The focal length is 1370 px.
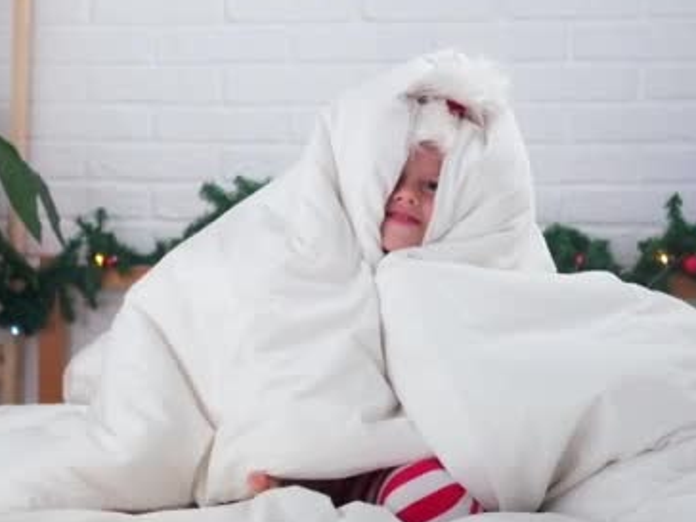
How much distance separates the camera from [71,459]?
5.62 ft

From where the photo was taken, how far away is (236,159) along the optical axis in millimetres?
2946

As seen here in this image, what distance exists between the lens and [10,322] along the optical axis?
9.56 ft

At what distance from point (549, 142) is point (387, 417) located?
1.20m

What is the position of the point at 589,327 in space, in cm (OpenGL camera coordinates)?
(33, -9, -190)

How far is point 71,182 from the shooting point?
9.82 ft

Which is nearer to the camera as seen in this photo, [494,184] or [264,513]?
[264,513]

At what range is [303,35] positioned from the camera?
2.93 m

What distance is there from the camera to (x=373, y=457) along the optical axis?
5.78 feet

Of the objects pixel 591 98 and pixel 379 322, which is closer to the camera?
pixel 379 322

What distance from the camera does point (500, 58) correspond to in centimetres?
288

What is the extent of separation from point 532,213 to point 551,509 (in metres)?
0.48

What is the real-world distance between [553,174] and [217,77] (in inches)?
29.5

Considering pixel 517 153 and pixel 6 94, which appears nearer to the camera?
pixel 517 153

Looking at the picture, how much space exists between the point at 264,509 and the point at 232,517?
41mm

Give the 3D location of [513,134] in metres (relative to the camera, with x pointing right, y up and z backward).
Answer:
(0.25, 0.19, -2.05)

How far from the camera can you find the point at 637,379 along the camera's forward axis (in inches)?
71.0

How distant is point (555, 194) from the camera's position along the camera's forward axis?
2883 millimetres

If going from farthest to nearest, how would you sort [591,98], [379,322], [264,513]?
[591,98], [379,322], [264,513]

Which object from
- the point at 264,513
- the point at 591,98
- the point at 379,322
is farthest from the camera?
the point at 591,98

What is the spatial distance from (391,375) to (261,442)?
0.23 m

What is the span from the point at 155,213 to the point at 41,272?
0.91ft

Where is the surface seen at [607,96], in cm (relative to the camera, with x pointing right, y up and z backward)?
(54, 34, -287)
